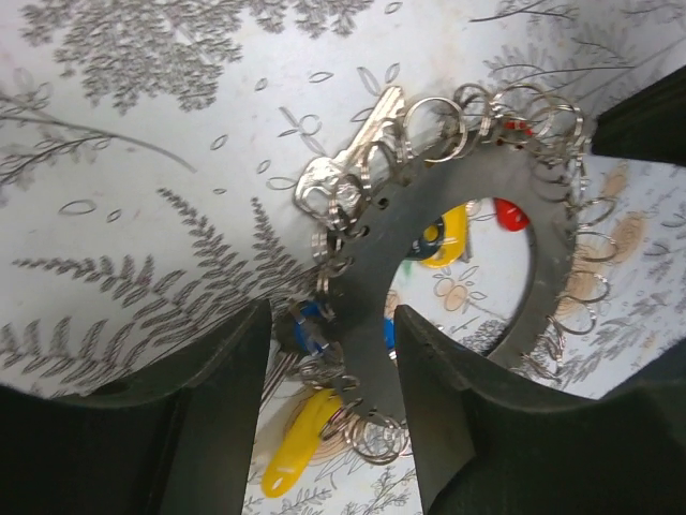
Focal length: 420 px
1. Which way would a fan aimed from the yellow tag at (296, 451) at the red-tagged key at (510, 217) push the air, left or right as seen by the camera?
Right.
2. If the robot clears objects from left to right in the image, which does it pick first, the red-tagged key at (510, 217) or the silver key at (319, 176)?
The silver key.
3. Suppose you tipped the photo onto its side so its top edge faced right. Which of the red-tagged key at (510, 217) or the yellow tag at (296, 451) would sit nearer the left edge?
The yellow tag.
